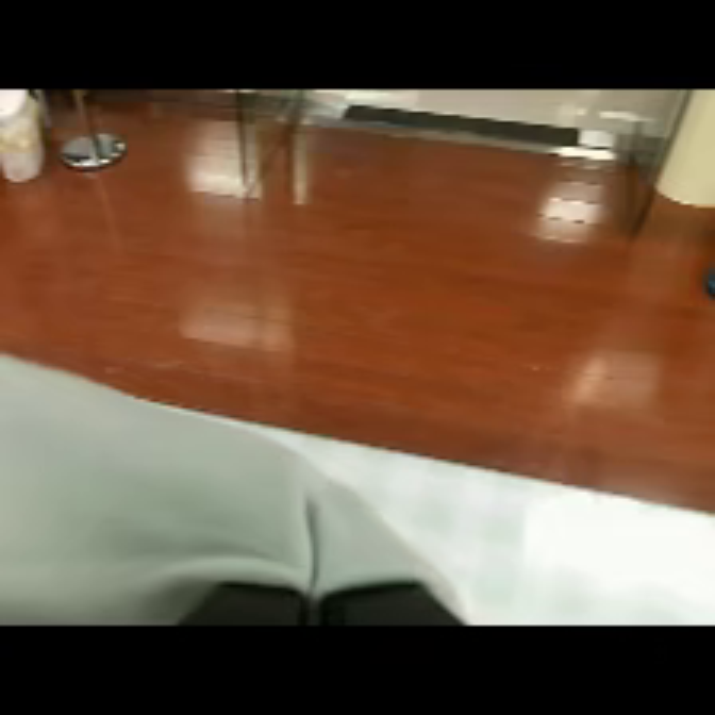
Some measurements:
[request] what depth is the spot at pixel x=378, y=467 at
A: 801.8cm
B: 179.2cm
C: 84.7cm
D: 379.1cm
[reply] C: 84.7cm
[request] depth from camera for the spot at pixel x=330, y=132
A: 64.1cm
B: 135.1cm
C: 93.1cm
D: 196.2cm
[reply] B: 135.1cm
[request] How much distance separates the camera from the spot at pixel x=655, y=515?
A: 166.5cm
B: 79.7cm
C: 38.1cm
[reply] B: 79.7cm
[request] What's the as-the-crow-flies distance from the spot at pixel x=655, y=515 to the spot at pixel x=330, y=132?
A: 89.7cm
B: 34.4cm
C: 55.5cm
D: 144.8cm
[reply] A: 89.7cm
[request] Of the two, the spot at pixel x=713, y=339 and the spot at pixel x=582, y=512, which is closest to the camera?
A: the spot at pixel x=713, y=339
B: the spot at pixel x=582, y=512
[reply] B: the spot at pixel x=582, y=512
